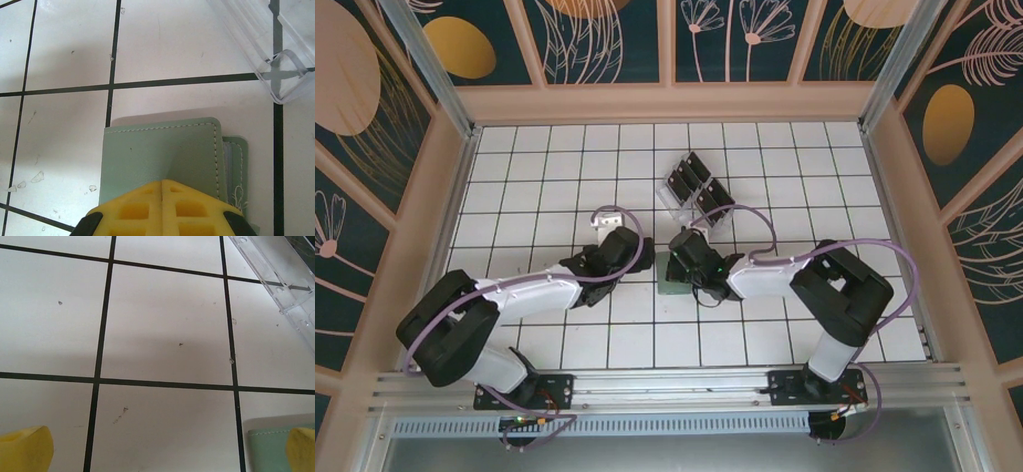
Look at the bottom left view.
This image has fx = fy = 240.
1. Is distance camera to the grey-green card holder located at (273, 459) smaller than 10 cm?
No.
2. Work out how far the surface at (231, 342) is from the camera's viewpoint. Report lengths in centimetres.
It's roughly 18.7 cm from the lens.
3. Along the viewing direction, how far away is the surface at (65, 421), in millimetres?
Close to 149 mm.
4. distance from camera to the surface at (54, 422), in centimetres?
Somewhere near 14.8 cm.
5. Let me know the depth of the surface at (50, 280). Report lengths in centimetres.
The depth is 18.1 cm.
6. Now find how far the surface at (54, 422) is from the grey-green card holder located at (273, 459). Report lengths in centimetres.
I'd say 14.5 cm.
